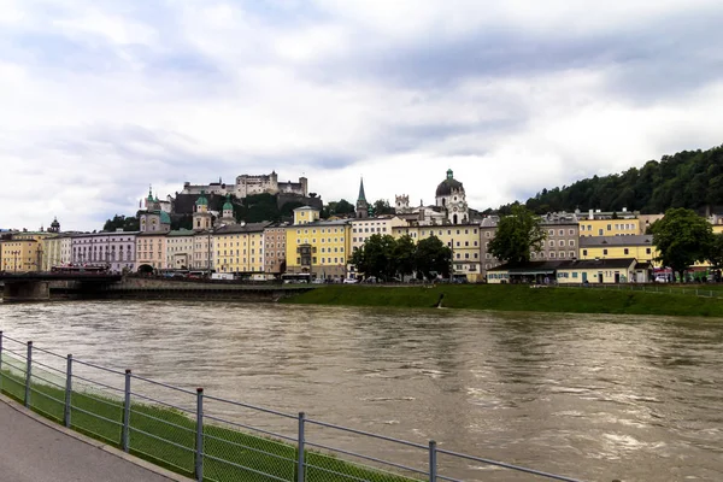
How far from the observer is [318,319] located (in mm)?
58969

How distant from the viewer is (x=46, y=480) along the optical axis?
9.30 meters

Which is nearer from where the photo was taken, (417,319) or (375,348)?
(375,348)

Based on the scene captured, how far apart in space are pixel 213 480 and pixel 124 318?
57.0 m

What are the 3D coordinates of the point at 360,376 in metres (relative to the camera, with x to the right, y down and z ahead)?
(-0.02, 5.62, 26.09)

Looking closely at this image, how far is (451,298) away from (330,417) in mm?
60835

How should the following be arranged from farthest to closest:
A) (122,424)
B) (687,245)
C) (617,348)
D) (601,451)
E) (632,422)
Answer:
(687,245) → (617,348) → (632,422) → (601,451) → (122,424)

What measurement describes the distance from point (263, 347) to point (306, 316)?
28.3 metres

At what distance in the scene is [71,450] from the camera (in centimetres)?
1078

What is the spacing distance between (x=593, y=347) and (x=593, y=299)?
1319 inches

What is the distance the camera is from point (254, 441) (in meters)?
13.7

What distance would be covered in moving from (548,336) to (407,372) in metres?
17.4

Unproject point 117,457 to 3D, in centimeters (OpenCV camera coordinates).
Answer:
(-405, 359, 1045)

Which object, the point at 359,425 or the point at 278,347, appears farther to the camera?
the point at 278,347

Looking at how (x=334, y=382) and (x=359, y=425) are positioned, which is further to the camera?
(x=334, y=382)

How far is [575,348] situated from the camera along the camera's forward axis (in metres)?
34.9

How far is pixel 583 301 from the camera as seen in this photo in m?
66.6

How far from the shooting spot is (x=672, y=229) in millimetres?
79688

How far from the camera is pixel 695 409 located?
19812 mm

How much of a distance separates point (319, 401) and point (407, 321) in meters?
36.2

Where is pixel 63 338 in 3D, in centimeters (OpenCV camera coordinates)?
(-2020, 657, 4259)

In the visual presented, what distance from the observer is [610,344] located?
122ft

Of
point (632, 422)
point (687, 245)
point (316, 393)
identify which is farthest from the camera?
point (687, 245)
